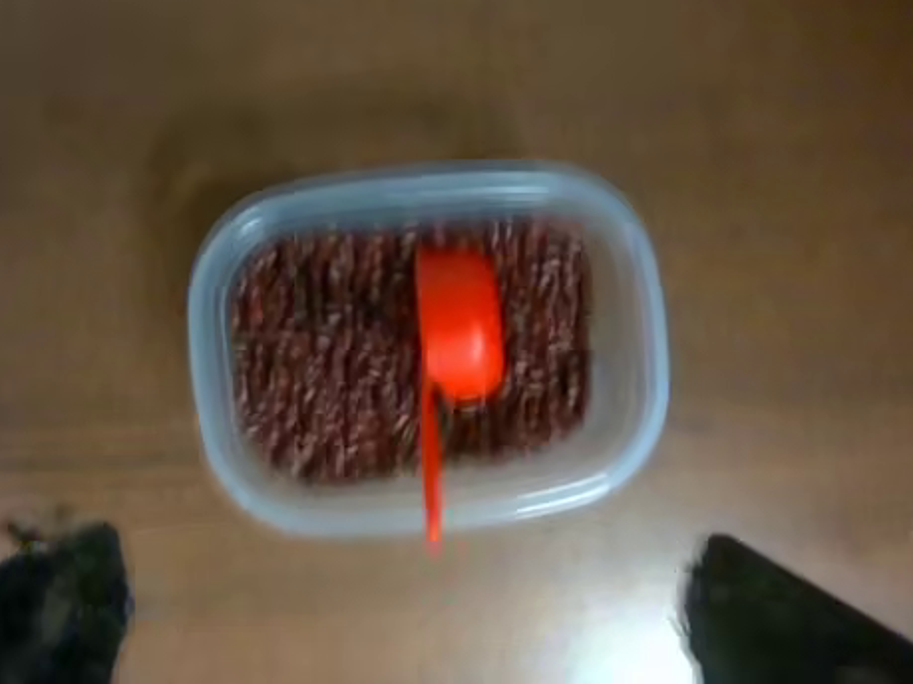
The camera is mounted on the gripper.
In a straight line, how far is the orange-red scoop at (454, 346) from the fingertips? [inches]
5.3 in
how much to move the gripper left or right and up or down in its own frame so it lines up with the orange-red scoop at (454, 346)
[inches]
right by 0.5 in / down by 1.2 in
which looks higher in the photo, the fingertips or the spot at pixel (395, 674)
the fingertips
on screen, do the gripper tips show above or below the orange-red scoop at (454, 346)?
below
